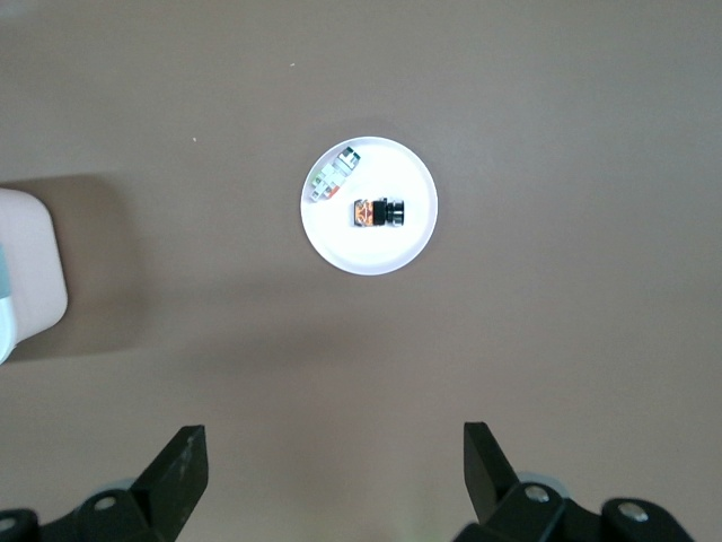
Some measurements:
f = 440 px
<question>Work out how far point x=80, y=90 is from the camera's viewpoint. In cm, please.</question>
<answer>58.8</answer>
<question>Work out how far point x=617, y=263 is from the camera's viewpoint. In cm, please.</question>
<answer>61.0</answer>
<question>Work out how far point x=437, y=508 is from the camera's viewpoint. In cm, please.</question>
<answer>67.1</answer>
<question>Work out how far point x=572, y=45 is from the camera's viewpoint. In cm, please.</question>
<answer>56.9</answer>
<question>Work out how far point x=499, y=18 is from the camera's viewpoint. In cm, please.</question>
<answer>56.6</answer>
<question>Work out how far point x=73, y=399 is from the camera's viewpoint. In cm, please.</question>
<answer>65.4</answer>
